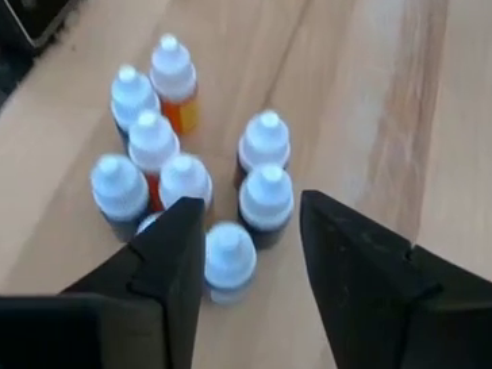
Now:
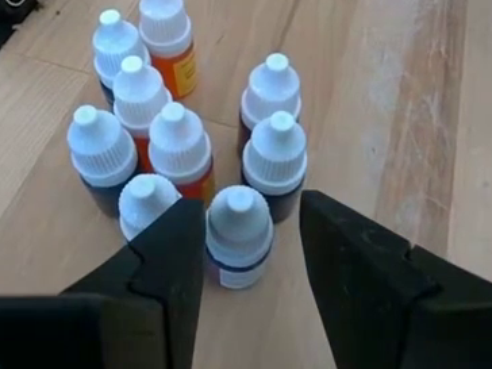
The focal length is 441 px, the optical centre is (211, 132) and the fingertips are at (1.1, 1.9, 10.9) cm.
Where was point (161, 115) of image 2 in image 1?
[172, 164]
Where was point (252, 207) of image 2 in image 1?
[239, 245]
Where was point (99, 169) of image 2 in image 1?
[117, 206]
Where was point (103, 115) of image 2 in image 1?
[122, 164]
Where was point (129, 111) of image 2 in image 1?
[143, 156]
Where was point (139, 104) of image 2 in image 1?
[152, 152]
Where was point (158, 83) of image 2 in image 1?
[169, 132]
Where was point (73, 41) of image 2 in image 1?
[89, 77]
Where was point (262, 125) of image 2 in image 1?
[256, 173]
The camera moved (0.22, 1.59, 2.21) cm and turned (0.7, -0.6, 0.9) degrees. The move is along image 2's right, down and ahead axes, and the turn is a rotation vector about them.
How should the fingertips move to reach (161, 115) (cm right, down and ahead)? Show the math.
Same point in image 1: (172, 164)
Lens distortion: small
Corrected for the turn = (172, 164) rotated by (-0.7, 0.6, -0.9) degrees = (177, 170)
Parallax in y = 170 − 115 = 55 px
Pixels from centre = 170 − 132 = 38 px
Depth = (focal length × move down − pixels from centre × move ahead) / parallax = (441 × 1.59 − 38 × 2.21) / 55 = (701.19 − 83.98) / 55 = 617.21 / 55 = 11.2 cm
Right of the camera = (x − centre x) × depth / focal length = (161 − 211) × 11.2 / 441 = -1.3 cm
Down from the camera = (y − centre y) × depth / focal length = (115 − 132) × 11.2 / 441 = -0.4 cm
From the fingertips = (right, down, depth) − fingertips = (-1.3, -0.4, 11.2) − (1.1, 1.9, 10.9) = (-2.4, -2.3, 0.3) cm
Between the fingers? no
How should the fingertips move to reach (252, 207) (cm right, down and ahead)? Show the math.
Same point in image 1: (239, 245)
Lens distortion: small
Corrected for the turn = (239, 245) rotated by (-0.7, 0.6, -0.9) degrees = (246, 250)
Parallax in y = 250 − 207 = 43 px
Pixels from centre = 250 − 132 = 118 px
Depth = (focal length × move down − pixels from centre × move ahead) / parallax = (441 × 1.59 − 118 × 2.21) / 43 = (701.19 − 260.78) / 43 = 440.41 / 43 = 10.2 cm
Right of the camera = (x − centre x) × depth / focal length = (252 − 211) × 10.2 / 441 = 0.9 cm
Down from the camera = (y − centre y) × depth / focal length = (207 − 132) × 10.2 / 441 = 1.7 cm
From the fingertips = (right, down, depth) − fingertips = (0.9, 1.7, 10.2) − (1.1, 1.9, 10.9) = (-0.2, -0.2, -0.7) cm
Between the fingers? yes
